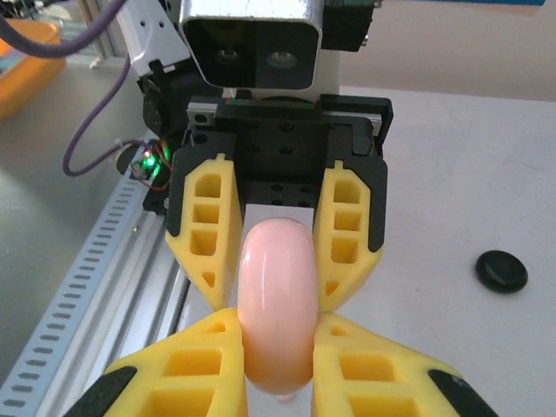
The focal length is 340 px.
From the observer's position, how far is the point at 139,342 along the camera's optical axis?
12.55 inches

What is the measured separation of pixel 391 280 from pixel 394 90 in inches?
15.74

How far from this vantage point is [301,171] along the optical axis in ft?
0.567

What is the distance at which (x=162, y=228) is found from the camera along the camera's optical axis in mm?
410

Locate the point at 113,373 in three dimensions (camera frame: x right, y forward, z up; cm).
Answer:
(-2.9, 6.1, -3.0)

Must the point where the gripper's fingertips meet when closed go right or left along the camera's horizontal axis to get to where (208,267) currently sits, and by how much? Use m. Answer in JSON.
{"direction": "left", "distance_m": 0.027}

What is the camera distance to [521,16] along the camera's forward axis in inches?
22.71

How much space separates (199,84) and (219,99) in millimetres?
235

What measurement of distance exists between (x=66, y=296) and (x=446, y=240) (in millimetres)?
426

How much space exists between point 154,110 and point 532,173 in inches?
20.23

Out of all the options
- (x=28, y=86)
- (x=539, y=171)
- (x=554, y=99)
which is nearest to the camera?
(x=539, y=171)

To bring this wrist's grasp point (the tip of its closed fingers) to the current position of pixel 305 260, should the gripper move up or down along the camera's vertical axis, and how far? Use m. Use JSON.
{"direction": "up", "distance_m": 0.021}

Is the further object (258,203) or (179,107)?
(179,107)

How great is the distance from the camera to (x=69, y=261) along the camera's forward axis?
37.8cm

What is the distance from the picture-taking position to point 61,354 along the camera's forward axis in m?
0.311

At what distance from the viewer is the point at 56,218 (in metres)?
0.417

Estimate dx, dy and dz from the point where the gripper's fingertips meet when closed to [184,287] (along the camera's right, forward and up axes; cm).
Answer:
(-9.7, 26.4, -5.1)

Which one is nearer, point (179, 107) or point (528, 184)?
point (179, 107)

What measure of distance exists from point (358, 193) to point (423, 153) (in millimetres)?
418

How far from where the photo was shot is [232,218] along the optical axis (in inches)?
5.60

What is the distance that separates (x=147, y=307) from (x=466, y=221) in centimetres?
38.6

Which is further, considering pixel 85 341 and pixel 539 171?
pixel 539 171

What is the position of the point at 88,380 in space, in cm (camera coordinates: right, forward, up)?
(-16.5, 29.7, -15.3)

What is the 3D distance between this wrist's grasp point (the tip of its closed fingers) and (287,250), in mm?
27

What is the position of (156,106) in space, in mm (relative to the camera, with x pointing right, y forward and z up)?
(-126, 361, 107)

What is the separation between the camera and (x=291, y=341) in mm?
76

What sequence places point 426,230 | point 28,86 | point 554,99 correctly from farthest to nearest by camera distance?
point 554,99, point 28,86, point 426,230
